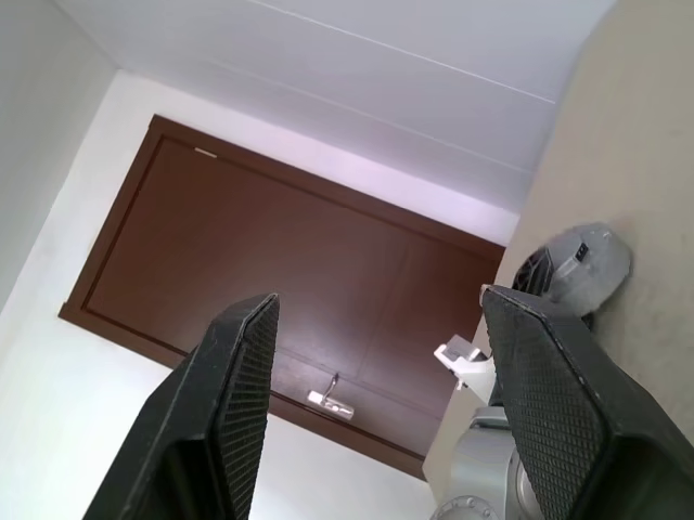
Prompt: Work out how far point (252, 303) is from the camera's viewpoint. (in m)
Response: It's about 0.090 m away.

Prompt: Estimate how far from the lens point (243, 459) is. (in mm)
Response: Maybe 72 mm.

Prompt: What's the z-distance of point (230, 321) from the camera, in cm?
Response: It's 8.1 cm away.

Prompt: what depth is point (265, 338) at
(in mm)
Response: I'd say 91 mm.

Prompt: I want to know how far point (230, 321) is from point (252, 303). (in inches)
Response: I get 0.4 in.

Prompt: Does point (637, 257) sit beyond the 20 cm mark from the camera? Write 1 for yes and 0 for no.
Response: 1

